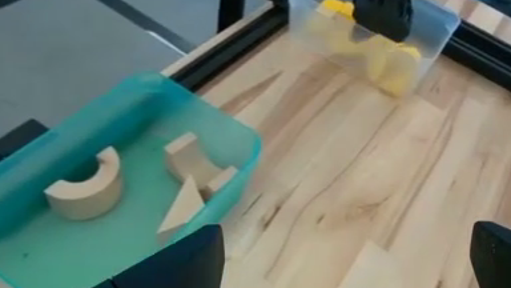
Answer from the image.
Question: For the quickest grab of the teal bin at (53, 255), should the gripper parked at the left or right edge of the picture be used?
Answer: left

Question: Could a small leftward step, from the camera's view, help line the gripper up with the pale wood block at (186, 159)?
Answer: yes

